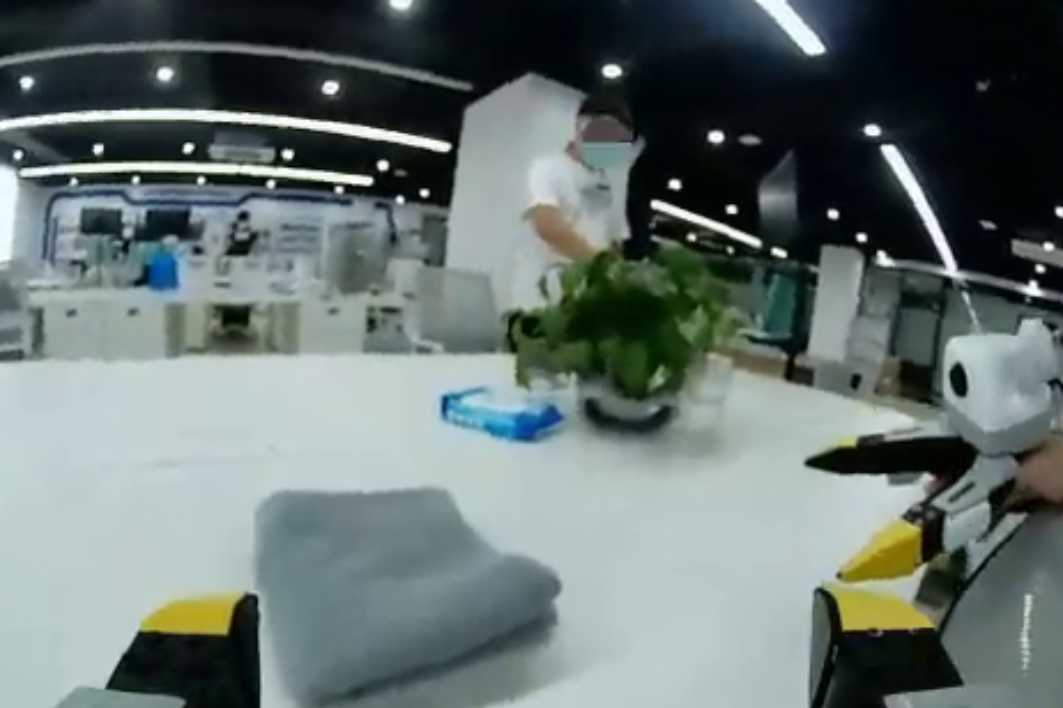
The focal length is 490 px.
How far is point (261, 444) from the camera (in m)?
0.544
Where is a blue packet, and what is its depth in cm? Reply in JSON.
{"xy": [511, 417], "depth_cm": 70.2}
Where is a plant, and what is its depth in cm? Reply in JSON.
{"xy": [633, 327], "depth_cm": 72.1}
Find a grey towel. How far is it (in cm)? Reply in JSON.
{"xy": [383, 589], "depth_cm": 29.3}
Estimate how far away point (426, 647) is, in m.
0.256
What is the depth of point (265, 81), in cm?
334.9
